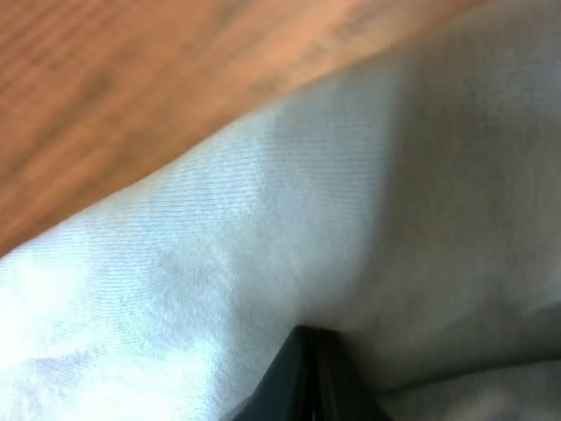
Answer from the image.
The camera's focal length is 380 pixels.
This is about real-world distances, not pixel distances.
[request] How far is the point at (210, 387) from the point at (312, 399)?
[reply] about 4.2 centimeters
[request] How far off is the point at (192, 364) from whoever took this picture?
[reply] about 10.6 centimeters
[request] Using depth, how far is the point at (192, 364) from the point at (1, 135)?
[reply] about 8.5 centimeters
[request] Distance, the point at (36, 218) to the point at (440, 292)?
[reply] about 11.5 centimeters
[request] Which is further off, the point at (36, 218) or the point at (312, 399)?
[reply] the point at (36, 218)
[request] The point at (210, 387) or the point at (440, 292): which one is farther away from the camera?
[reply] the point at (210, 387)
